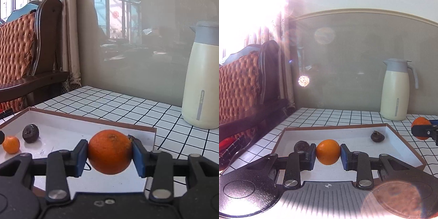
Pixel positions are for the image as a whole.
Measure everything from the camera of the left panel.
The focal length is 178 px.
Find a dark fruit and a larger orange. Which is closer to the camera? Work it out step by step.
Dark fruit: at (31, 130), depth ≈ 36.9 cm
Larger orange: at (110, 152), depth ≈ 12.3 cm
Comparison: 12.3 < 36.9
Closer to the camera: larger orange
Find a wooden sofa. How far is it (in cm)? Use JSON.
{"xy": [3, 64], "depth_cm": 83.0}
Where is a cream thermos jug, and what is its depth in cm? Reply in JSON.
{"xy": [209, 81], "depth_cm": 37.6}
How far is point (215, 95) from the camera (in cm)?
38.0
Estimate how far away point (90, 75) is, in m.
0.793
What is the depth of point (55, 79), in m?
0.704
